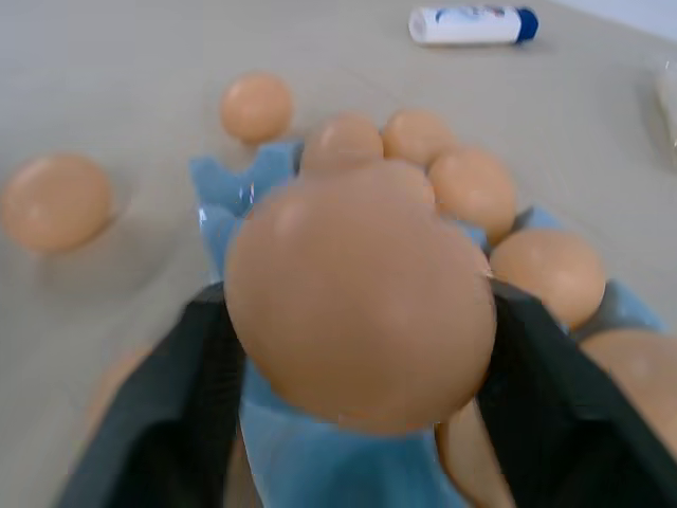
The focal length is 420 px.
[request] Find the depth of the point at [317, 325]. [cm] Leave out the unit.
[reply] 6.5
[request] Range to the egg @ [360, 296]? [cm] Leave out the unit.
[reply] 6.5
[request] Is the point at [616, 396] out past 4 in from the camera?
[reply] No.
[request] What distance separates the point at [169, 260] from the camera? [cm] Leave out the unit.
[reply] 19.8
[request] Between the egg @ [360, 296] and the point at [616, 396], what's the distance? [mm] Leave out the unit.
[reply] 41
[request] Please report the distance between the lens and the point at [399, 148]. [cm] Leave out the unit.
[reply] 21.1
